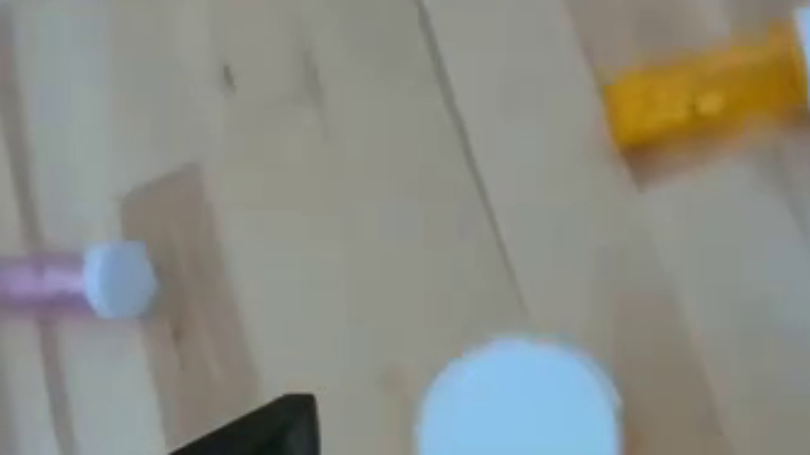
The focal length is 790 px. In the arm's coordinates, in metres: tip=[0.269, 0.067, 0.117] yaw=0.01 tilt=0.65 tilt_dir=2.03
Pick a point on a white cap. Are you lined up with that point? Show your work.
White cap: at (521, 407)
Spot straight below the gripper: (679, 448)
Offset right in the image ≈ -0.026 m
Offset up in the image ≈ 0.007 m
Image right, in the arm's axes = (cos(yaw), sin(yaw)) = (cos(0.01), sin(0.01)) = (1.000, 0.010)
Image up, in the arm's axes = (-sin(yaw), cos(yaw)) = (-0.010, 1.000)
Move = offset right * image right + offset up * image up = -0.026 * (1.000, 0.010) + 0.007 * (-0.010, 1.000) = (-0.026, 0.007) m
Goal = tip + move = (0.269, 0.067) + (-0.026, 0.007) = (0.243, 0.074) m
Length of the move = sqrt((-0.026)^2 + 0.007^2) = 0.027 m
Lined up (within 0.02 m)? 0.027 >= 0.02, so no
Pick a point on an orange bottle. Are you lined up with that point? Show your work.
Orange bottle: at (765, 79)
Spot straight below the gripper: (679, 448)
Offset right in the image ≈ 0.029 m
Offset up in the image ≈ 0.099 m
Image right, in the arm's axes = (cos(yaw), sin(yaw)) = (cos(0.01), sin(0.01)) = (1.000, 0.010)
Image up, in the arm's axes = (-sin(yaw), cos(yaw)) = (-0.010, 1.000)
Move = offset right * image right + offset up * image up = 0.029 * (1.000, 0.010) + 0.099 * (-0.010, 1.000) = (0.028, 0.099) m
Goal = tip + move = (0.269, 0.067) + (0.028, 0.099) = (0.297, 0.166) m
Length of the move = sqrt(0.028^2 + 0.099^2) = 0.103 m
Lined up (within 0.02 m)? 0.103 >= 0.02, so no
